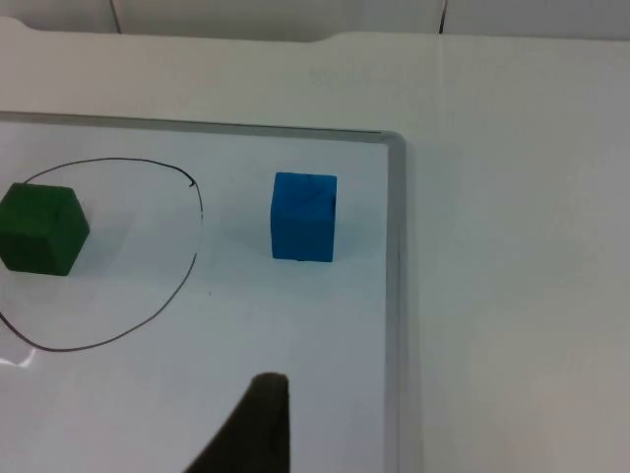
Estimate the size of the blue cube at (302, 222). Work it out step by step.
Physical size ≈ 6.8 cm
Edges: (300, 260), (305, 174)
Apparent size = √((305 - 300)² + (260 - 174)²) = 86 px
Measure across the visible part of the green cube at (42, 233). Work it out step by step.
Physical size ≈ 6.7 cm
Edges: (38, 272), (48, 185)
Apparent size = √((48 - 38)² + (272 - 185)²) = 88 px
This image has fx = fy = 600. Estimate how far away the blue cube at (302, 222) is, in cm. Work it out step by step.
Distance from the camera = focal length · physical size / apparent size = 600 · 6.8 / 86 = 47.4 cm
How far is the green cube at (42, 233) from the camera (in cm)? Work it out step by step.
Distance from the camera = focal length · physical size / apparent size = 600 · 6.7 / 88 = 45.7 cm
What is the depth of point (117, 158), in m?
0.559
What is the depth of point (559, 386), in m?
0.409
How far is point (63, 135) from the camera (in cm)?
58.0
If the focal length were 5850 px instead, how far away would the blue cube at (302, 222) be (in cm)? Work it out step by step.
Distance from the camera = focal length · physical size / apparent size = 5850 · 6.8 / 86 = 462.6 cm
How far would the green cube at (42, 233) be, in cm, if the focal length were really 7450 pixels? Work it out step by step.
Distance from the camera = focal length · physical size / apparent size = 7450 · 6.7 / 88 = 567.2 cm
